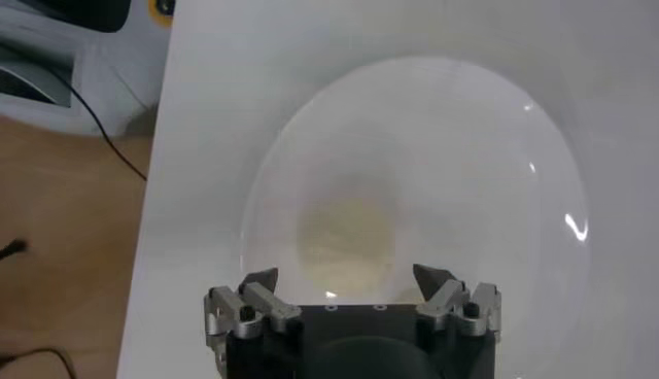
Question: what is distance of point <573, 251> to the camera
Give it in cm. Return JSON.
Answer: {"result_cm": 32.0}

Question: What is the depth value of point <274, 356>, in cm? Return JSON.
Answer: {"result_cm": 13.4}

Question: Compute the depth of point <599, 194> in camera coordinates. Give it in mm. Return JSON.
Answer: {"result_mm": 338}

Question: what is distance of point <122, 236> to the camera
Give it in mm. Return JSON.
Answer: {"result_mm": 929}

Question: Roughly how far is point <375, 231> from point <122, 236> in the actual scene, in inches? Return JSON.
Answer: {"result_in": 35.0}

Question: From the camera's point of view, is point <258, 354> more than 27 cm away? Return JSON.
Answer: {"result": false}

